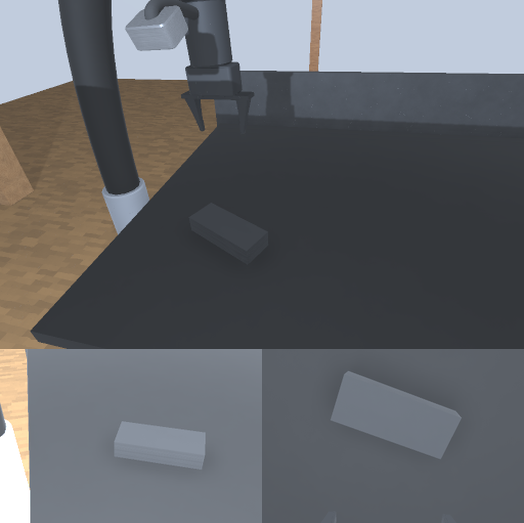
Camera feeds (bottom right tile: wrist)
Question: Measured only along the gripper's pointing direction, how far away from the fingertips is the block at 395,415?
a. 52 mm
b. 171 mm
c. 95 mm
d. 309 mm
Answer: b

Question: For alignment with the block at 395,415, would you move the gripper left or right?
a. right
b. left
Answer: a

